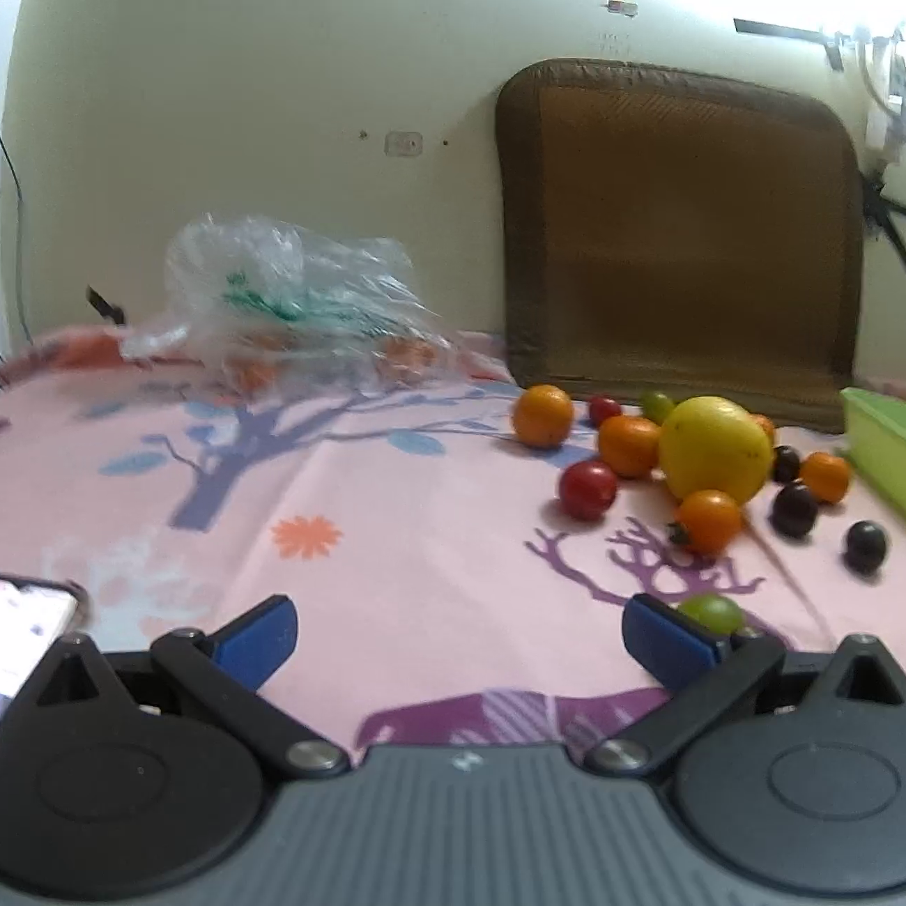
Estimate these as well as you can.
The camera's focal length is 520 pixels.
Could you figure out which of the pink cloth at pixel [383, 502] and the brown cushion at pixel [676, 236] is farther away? the brown cushion
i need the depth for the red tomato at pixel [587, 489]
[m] 0.240 metres
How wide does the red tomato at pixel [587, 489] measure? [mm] 29 millimetres
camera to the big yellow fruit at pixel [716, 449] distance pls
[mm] 231 millimetres
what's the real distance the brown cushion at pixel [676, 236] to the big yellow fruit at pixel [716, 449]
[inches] 11.5 inches
